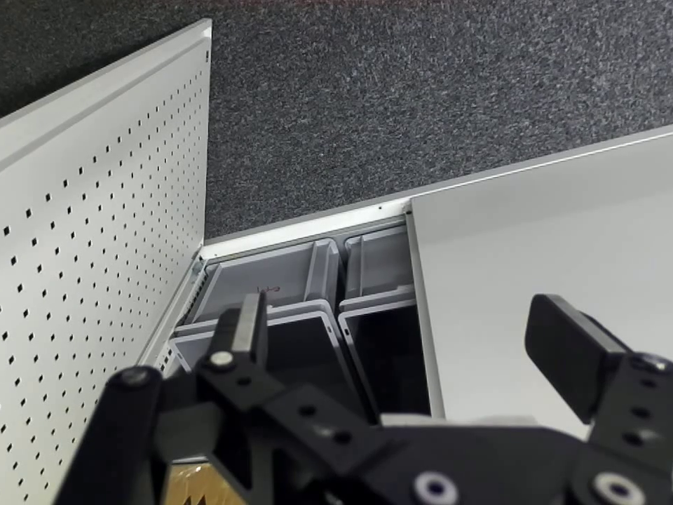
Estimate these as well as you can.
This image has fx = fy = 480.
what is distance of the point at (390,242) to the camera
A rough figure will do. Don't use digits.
One hundred twenty-two centimetres
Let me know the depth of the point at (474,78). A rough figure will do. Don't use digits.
One hundred fourteen centimetres
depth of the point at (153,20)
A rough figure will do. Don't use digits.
One hundred eleven centimetres
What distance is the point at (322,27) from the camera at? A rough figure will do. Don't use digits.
One hundred ten centimetres
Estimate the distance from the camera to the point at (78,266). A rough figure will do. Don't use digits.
Sixty-four centimetres
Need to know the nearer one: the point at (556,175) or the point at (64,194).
The point at (64,194)
